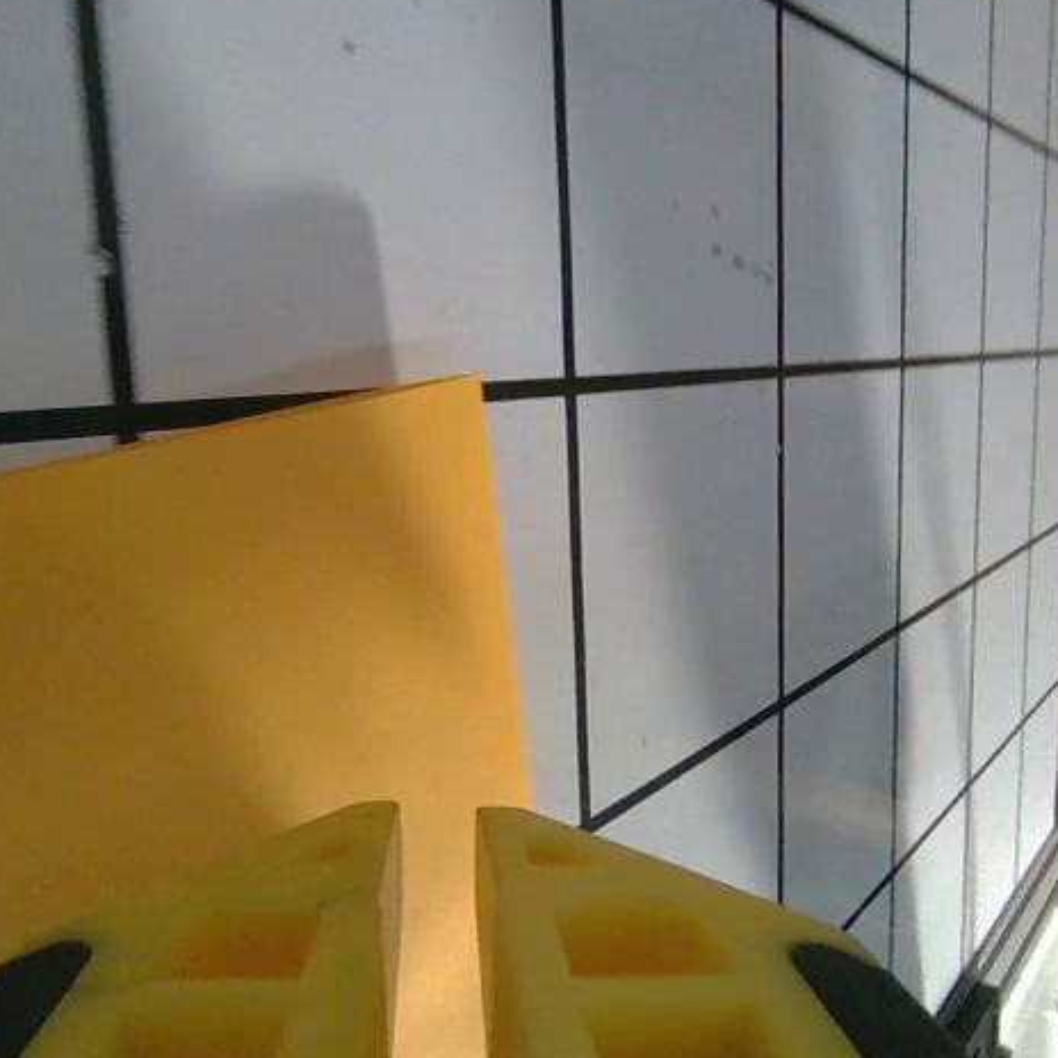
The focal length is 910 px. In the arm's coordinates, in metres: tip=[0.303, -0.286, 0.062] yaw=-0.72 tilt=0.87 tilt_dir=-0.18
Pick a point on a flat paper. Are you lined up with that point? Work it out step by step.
Flat paper: at (199, 655)
Where the gripper would land if it went straight down: (177, 742)
Gap right in the image ≈ 0.004 m
Gap up in the image ≈ 0.013 m
Image right, in the arm's axes = (cos(yaw), sin(yaw)) = (cos(-0.72), sin(-0.72)) = (0.752, -0.659)
Image up, in the arm's axes = (-sin(yaw), cos(yaw)) = (0.659, 0.752)
Move = gap right · image right + gap up · image up = 0.004 · (0.752, -0.659) + 0.013 · (0.659, 0.752) = (0.012, 0.007) m
Target = tip + move = (0.303, -0.286) + (0.012, 0.007) = (0.315, -0.279) m
Distance to move = √(0.012² + 0.007²) = 0.014 m
Lined up (within 0.02 m)? 0.014 < 0.02, so yes
